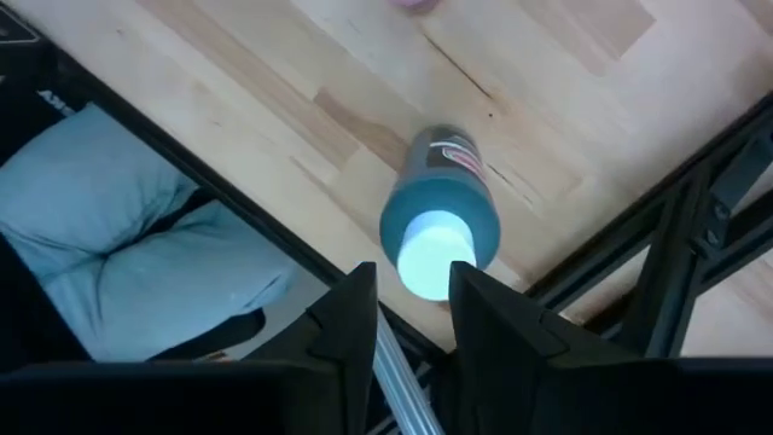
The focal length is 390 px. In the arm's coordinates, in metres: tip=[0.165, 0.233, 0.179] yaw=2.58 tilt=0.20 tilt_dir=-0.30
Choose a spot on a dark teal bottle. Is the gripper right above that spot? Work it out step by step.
Dark teal bottle: at (441, 208)
Where the gripper would land: (430, 240)
Error right in the picture ~ 0.002 m
Error up in the picture ~ 0.004 m
Picture right, in the arm's axes = (cos(yaw), sin(yaw)) = (cos(2.58), sin(2.58)) = (-0.846, 0.533)
Picture up, in the arm's axes = (-sin(yaw), cos(yaw)) = (-0.533, -0.846)
Move = error right * picture right + error up * picture up = 0.002 * (-0.846, 0.533) + 0.004 * (-0.533, -0.846) = (-0.004, -0.002) m
New position = tip + move = (0.165, 0.233) + (-0.004, -0.002) = (0.161, 0.231) m
Length of the move = sqrt((-0.004)**2 + (-0.002)**2) = 0.004 m
Lined up (within 0.02 m)? 0.004 < 0.02, so yes
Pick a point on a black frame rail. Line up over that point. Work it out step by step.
Black frame rail: at (628, 230)
Where the gripper would land: (430, 240)
Error right in the picture ~ 0.124 m
Error up in the picture ~ -0.054 m (measured parallel to the ground, though from here the point appears above the landing spot)
Picture right, in the arm's axes = (cos(yaw), sin(yaw)) = (cos(2.58), sin(2.58)) = (-0.846, 0.533)
Picture up, in the arm's axes = (-sin(yaw), cos(yaw)) = (-0.533, -0.846)
Move = error right * picture right + error up * picture up = 0.124 * (-0.846, 0.533) + (-0.054) * (-0.533, -0.846) = (-0.076, 0.112) m
New position = tip + move = (0.165, 0.233) + (-0.076, 0.112) = (0.089, 0.345) m
Length of the move = sqrt((-0.076)**2 + 0.112**2) = 0.135 m
Lined up before the move (within 0.02 m)? 0.135 >= 0.02, so no
